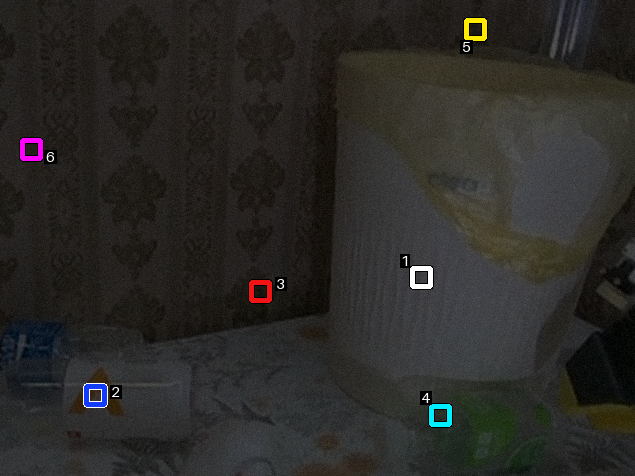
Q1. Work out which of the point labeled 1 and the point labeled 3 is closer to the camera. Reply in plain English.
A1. The point labeled 1, it seems.

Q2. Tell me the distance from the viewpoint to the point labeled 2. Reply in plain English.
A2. 57.2 centimetres or so.

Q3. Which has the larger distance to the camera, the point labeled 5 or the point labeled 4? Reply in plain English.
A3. That's the point labeled 5.

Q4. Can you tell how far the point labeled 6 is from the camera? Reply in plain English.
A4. Around 66.8 centimetres.

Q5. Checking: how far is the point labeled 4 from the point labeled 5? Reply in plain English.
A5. Best guess: 50.2 centimetres.

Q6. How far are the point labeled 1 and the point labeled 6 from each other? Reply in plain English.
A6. 36.0 centimetres

